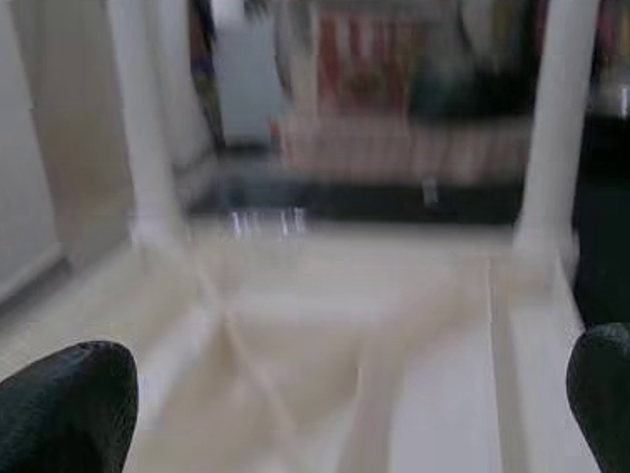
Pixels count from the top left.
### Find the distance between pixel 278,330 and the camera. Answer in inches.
about 16.7 in

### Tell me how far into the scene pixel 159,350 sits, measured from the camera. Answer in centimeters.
about 40.8 cm

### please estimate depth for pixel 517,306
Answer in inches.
about 17.4 in

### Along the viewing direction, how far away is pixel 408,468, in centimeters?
about 30.0 cm

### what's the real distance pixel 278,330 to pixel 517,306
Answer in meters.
about 0.157 m

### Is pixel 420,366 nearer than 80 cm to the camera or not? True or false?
true

